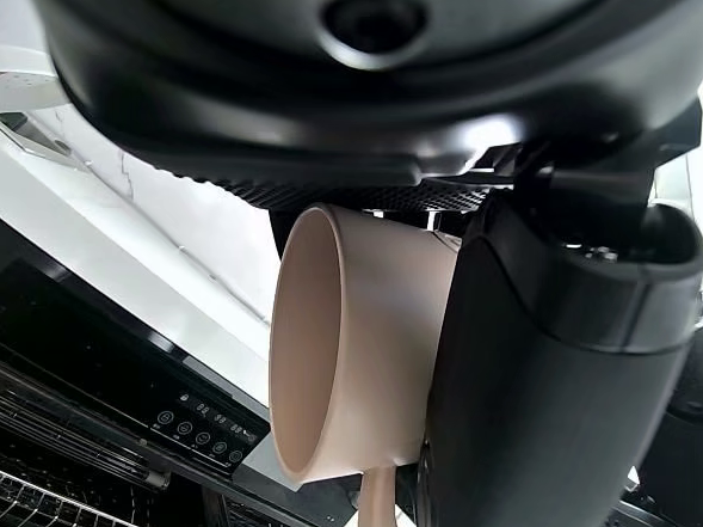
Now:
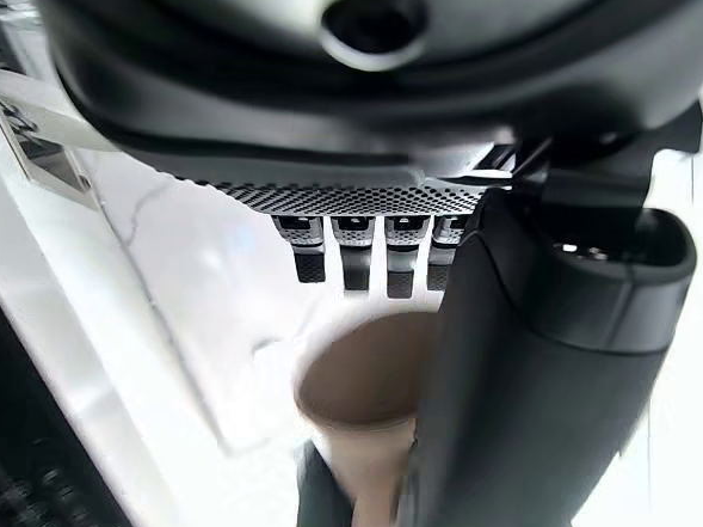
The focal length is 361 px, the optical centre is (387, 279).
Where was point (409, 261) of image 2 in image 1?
hidden
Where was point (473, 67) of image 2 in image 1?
on the gripper
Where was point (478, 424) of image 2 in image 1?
on the gripper
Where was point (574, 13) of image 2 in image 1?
on the gripper
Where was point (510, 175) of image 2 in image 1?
on the gripper
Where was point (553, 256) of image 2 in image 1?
on the gripper
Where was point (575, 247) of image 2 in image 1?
on the gripper
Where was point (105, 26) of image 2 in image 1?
on the gripper
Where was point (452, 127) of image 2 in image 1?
on the gripper
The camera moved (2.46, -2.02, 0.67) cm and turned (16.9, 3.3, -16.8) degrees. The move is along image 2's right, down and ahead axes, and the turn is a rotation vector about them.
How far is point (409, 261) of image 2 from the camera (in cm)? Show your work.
In image 1: hidden, so can't triangulate
Depth by eye ≈ 17.5 cm
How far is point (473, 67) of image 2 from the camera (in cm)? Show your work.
In image 1: it moves with the camera, so can't triangulate
Depth by eye ≈ 4.6 cm
